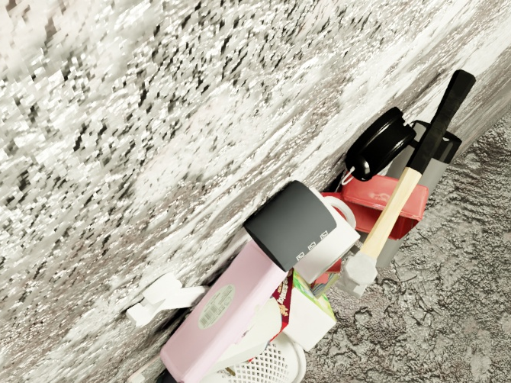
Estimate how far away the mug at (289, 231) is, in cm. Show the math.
Opposite edges: (261, 250), (319, 197)
Physical size ≈ 8.9 cm
Size in pixels = √((319 - 261)² + (250 - 197)²) = 79 px
Focal length ≈ 700 px
Distance from the camera = focal length · physical size / size in pixels = 700 · 8.9 / 79 = 78.9 cm
